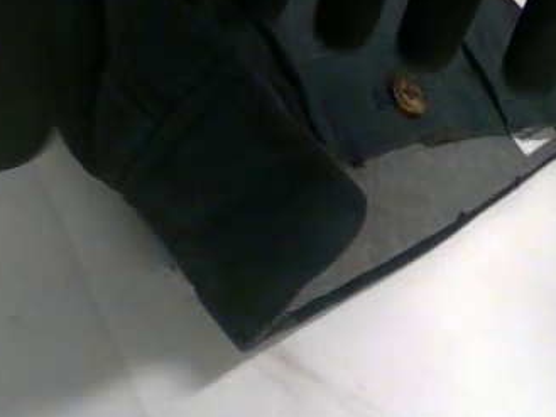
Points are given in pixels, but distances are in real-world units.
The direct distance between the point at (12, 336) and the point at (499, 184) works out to 25.3 cm.
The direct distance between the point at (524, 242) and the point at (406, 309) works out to 11.8 cm.
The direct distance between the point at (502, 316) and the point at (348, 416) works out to 10.7 cm.
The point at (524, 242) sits 31.0 cm from the camera.
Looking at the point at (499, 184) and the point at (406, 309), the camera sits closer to the point at (406, 309).
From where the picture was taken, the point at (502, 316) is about 26.0 cm away.
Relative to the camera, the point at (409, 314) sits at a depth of 21.9 cm.
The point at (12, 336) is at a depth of 12.9 cm.
